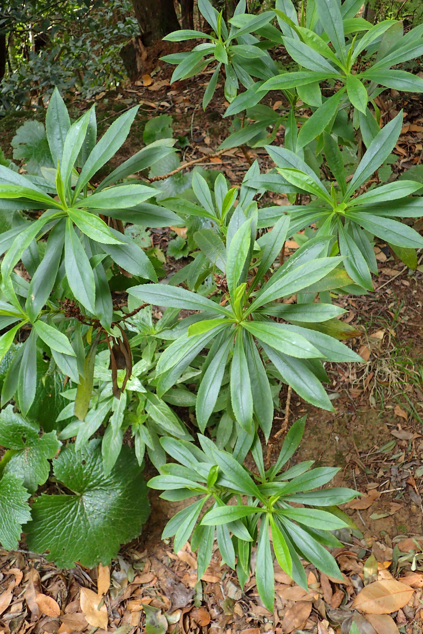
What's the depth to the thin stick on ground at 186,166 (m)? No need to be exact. 1.78 meters
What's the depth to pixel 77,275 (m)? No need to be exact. 1.40 meters
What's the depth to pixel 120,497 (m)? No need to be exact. 2.29 meters
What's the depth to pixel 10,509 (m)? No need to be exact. 2.21 meters
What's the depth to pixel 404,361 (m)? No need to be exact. 2.45 meters
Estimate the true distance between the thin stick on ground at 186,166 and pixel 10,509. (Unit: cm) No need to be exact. 135 centimeters
